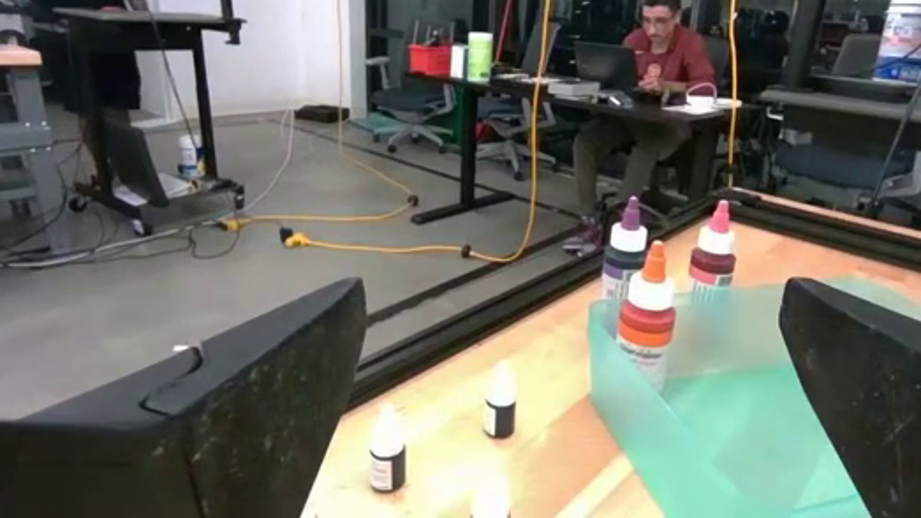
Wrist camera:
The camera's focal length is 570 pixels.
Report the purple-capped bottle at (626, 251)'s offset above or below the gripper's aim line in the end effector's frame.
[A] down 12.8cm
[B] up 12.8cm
[A] down 12.8cm
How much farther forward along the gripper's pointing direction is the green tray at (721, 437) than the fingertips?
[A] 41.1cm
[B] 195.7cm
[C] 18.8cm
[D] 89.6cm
[C] 18.8cm
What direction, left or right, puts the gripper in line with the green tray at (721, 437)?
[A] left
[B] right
[B] right
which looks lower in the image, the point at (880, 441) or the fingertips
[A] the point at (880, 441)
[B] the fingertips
[A] the point at (880, 441)
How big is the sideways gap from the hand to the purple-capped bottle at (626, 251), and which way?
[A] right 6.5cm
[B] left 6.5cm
[A] right 6.5cm
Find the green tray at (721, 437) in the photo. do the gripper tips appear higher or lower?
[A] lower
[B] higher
[B] higher
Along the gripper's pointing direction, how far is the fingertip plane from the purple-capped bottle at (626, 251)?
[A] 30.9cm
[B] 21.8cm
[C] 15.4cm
[A] 30.9cm
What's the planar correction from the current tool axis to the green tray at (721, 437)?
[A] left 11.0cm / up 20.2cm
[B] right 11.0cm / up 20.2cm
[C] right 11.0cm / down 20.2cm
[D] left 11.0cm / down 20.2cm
[C] right 11.0cm / down 20.2cm
